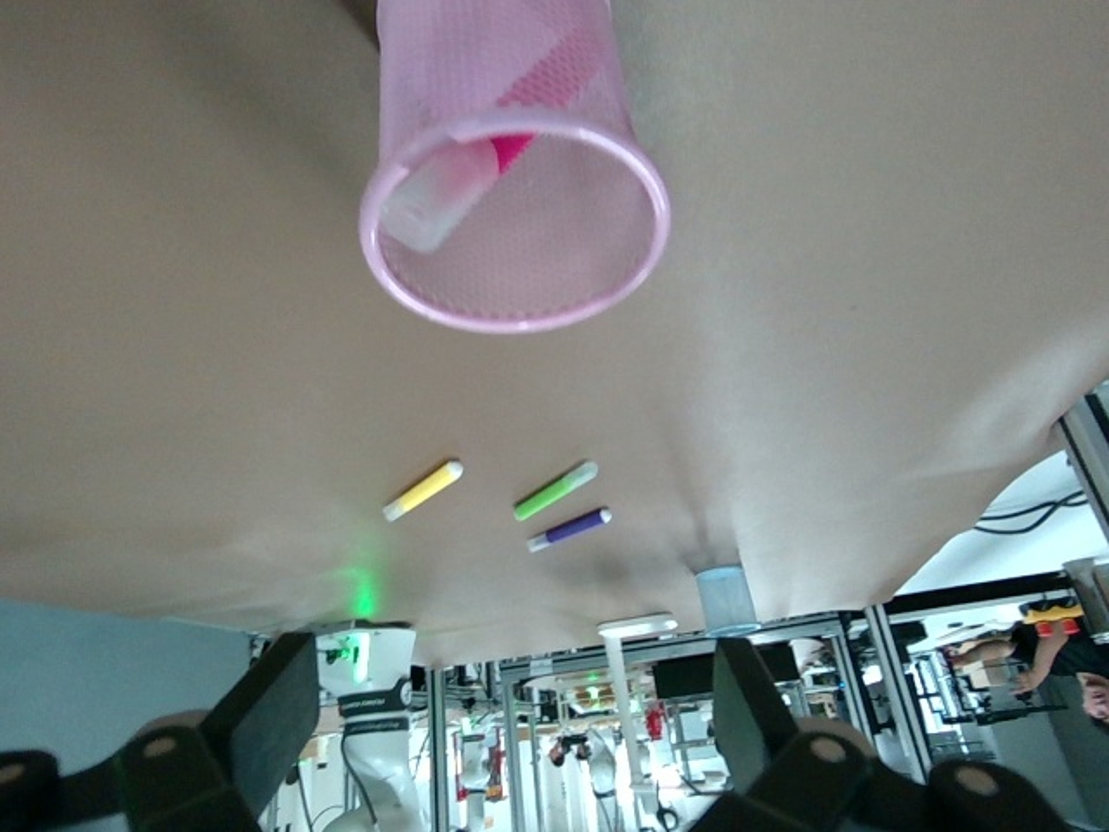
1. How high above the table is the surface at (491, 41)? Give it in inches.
2.7 inches
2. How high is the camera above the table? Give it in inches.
9.0 inches
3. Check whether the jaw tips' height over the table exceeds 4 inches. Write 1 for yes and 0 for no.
1
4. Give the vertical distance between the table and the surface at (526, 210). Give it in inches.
1.9 inches
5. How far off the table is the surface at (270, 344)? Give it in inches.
0.0 inches
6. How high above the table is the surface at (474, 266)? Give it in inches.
2.9 inches
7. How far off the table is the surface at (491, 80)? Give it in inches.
3.3 inches
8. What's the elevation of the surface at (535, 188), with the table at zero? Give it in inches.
1.5 inches
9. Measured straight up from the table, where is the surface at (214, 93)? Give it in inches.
0.0 inches
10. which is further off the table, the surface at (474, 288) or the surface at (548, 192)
the surface at (474, 288)
